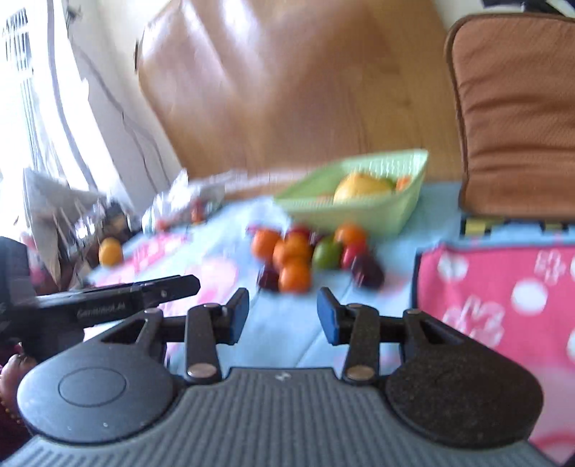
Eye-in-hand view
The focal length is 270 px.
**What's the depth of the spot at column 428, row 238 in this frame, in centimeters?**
22.2

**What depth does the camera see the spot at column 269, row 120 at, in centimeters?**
48.3

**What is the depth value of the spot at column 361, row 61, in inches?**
12.5

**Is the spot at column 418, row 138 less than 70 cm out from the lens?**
Yes.

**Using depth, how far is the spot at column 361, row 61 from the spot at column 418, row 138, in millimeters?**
143

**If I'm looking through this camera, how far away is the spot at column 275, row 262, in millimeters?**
262

